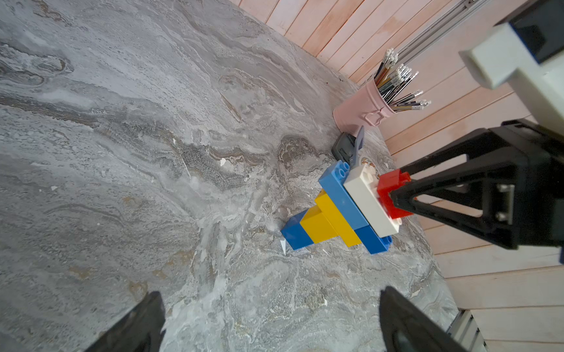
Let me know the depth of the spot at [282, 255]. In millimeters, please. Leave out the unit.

282

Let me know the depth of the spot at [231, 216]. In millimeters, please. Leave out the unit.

256

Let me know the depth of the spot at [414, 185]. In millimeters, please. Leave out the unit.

181

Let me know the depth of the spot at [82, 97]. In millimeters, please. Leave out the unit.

201

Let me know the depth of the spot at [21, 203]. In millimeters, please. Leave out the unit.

149

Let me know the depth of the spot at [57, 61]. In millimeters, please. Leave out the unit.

199

